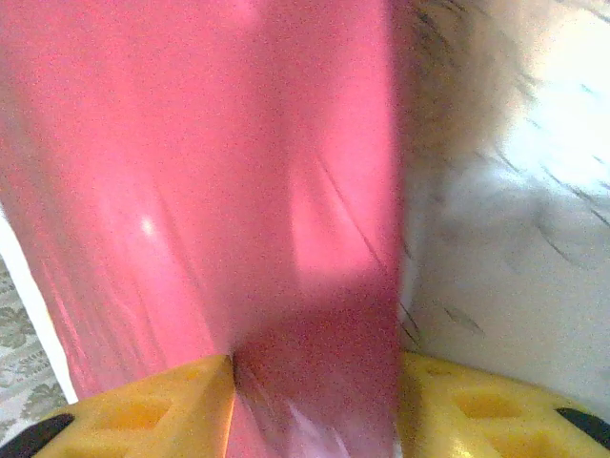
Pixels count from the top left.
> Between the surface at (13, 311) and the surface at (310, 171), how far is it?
69.8 cm
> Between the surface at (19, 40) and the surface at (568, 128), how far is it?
18.3 cm
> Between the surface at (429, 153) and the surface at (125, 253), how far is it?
12.9 cm
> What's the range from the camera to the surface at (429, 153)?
6.6 cm
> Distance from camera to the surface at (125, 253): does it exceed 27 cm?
Nope
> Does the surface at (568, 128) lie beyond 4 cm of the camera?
Yep
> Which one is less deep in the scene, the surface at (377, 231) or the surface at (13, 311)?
The surface at (377, 231)
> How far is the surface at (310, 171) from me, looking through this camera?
7.4 cm
